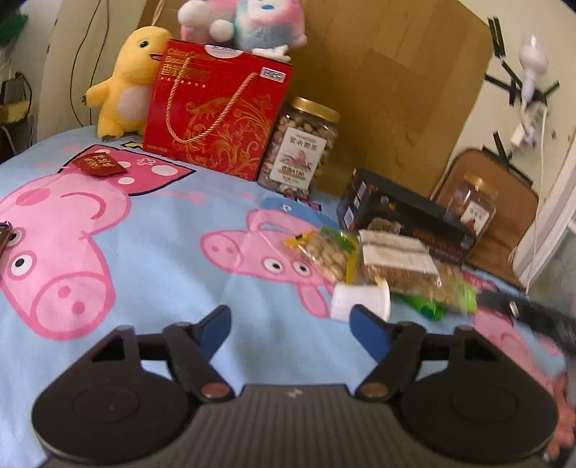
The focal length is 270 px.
**From the camera, how far is the point at (x=171, y=241)?**
about 8.7 in

**So how far away from us is the point at (x=484, y=120) in this picture?**
about 17.4 in

**How far does the point at (x=300, y=54) lie from the point of view of this shot?**
about 16.0 in

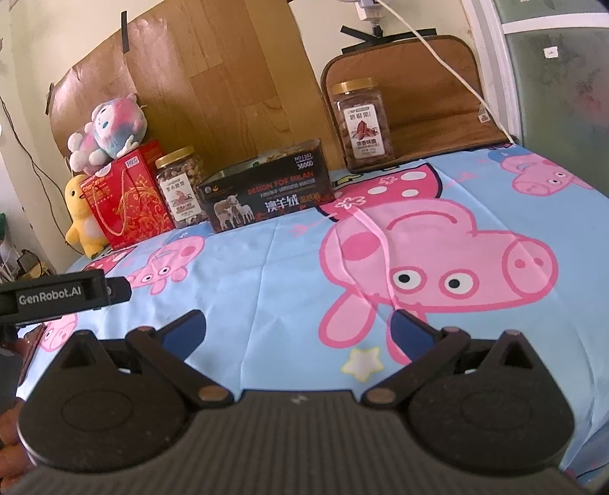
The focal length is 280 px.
**From the camera, how far is the point at (x=337, y=270)?**
about 10.1 in

**So how far away from us is the point at (x=153, y=47) in this picture?**
about 18.9 in

**How far does the point at (x=93, y=109) lie from the point of view of this shot?**
about 21.5 in

